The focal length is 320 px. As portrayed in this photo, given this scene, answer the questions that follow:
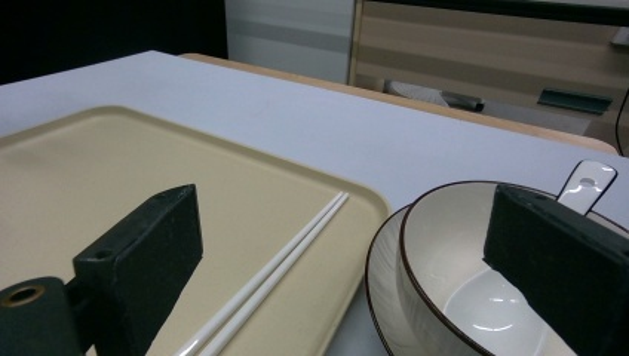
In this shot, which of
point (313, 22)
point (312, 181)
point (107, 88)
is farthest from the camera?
point (313, 22)

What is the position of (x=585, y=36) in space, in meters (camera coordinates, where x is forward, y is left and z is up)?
(1.062, -0.899, 0.469)

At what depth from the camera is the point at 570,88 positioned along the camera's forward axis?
1.154m

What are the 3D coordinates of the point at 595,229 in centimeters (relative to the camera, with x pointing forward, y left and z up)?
(6.8, -6.0, -1.1)

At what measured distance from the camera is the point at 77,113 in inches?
14.73

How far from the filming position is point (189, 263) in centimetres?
8.5

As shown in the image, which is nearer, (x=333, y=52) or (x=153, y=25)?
(x=153, y=25)

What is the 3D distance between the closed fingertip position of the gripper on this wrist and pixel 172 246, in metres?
0.056

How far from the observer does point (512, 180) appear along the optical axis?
314 mm

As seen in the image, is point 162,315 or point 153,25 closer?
point 162,315

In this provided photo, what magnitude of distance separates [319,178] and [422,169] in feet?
0.354

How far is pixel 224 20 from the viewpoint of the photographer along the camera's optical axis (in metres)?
1.558

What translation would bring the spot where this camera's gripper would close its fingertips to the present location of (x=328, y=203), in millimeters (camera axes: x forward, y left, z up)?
(157, -3, -15)

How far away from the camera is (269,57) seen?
5.510 ft

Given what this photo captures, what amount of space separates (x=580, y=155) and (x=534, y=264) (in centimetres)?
38.1

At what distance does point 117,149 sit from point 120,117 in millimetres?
78

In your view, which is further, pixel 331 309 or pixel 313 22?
pixel 313 22

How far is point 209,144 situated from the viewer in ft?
1.117

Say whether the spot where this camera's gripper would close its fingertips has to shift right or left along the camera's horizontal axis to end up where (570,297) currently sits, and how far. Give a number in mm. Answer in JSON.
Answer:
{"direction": "right", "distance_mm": 46}

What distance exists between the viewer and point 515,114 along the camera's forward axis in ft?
4.961

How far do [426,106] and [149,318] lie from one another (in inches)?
20.19

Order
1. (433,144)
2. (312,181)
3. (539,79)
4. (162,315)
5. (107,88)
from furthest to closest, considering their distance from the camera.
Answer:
(539,79) > (107,88) > (433,144) > (312,181) > (162,315)

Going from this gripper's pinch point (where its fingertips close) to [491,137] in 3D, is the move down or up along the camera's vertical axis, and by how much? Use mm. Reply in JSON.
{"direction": "up", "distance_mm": 56}

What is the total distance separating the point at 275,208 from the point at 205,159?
0.106m

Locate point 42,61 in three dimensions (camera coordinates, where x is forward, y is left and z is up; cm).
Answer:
(93.5, 79.3, 33.9)

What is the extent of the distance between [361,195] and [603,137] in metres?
1.370

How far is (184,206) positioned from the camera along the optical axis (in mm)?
83
